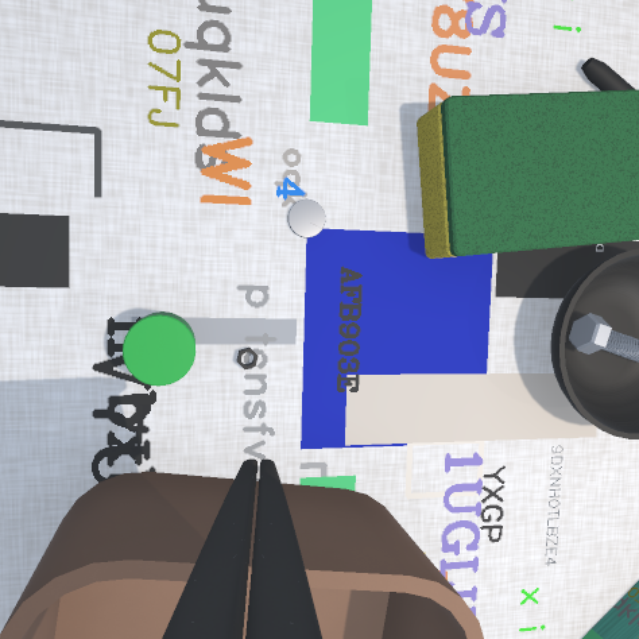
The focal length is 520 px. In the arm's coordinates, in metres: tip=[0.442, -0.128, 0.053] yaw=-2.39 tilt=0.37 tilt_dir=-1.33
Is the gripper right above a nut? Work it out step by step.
Nut: pixel (251, 364)
Spot straight below the gripper: (230, 383)
Error right in the picture ~ 0.010 m
Error up in the picture ~ 0.010 m
Picture right, in the arm's axes = (cos(yaw), sin(yaw)) = (cos(-2.39), sin(-2.39)) = (-0.731, -0.683)
Picture up, in the arm's axes = (-sin(yaw), cos(yaw)) = (0.683, -0.731)
Move = error right * picture right + error up * picture up = 0.010 * (-0.731, -0.683) + 0.010 * (0.683, -0.731) = (0.000, -0.014) m
Goal = tip + move = (0.442, -0.128) + (0.000, -0.014) = (0.442, -0.142) m
Distance to move = sqrt(0.000**2 + (-0.014)**2) = 0.014 m
Lined up (within 0.02 m)? 0.014 < 0.02, so yes
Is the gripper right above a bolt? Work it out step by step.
Bolt: pixel (601, 336)
Spot straight below the gripper: (230, 383)
Error right in the picture ~ 0.193 m
Error up in the picture ~ 0.024 m
Picture right, in the arm's axes = (cos(yaw), sin(yaw)) = (cos(-2.39), sin(-2.39)) = (-0.731, -0.683)
Picture up, in the arm's axes = (-sin(yaw), cos(yaw)) = (0.683, -0.731)
Move = error right * picture right + error up * picture up = 0.193 * (-0.731, -0.683) + 0.024 * (0.683, -0.731) = (-0.125, -0.149) m
Goal = tip + move = (0.442, -0.128) + (-0.125, -0.149) = (0.317, -0.277) m
Distance to move = sqrt((-0.125)**2 + (-0.149)**2) = 0.194 m
Lined up (within 0.02 m)? 0.194 >= 0.02, so no
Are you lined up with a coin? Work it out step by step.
Coin: pixel (306, 219)
Spot straight below the gripper: (230, 383)
Error right in the picture ~ 0.038 m
Error up in the picture ~ 0.083 m
Picture right, in the arm's axes = (cos(yaw), sin(yaw)) = (cos(-2.39), sin(-2.39)) = (-0.731, -0.683)
Picture up, in the arm's axes = (-sin(yaw), cos(yaw)) = (0.683, -0.731)
Move = error right * picture right + error up * picture up = 0.038 * (-0.731, -0.683) + 0.083 * (0.683, -0.731) = (0.029, -0.087) m
Goal = tip + move = (0.442, -0.128) + (0.029, -0.087) = (0.471, -0.215) m
Distance to move = sqrt(0.029**2 + (-0.087)**2) = 0.092 m
Lined up (within 0.02 m)? 0.092 >= 0.02, so no
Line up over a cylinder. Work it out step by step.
Cylinder: pixel (159, 348)
Spot straight below the gripper: (230, 383)
Error right in the picture ~ -0.034 m
Error up in the picture ~ 0.022 m
Picture right, in the arm's axes = (cos(yaw), sin(yaw)) = (cos(-2.39), sin(-2.39)) = (-0.731, -0.683)
Picture up, in the arm's axes = (-sin(yaw), cos(yaw)) = (0.683, -0.731)
Move = error right * picture right + error up * picture up = -0.034 * (-0.731, -0.683) + 0.022 * (0.683, -0.731) = (0.040, 0.007) m
Goal = tip + move = (0.442, -0.128) + (0.040, 0.007) = (0.482, -0.121) m
Distance to move = sqrt(0.040**2 + 0.007**2) = 0.041 m
Lined up before moving (within 0.02 m)? 0.041 >= 0.02, so no
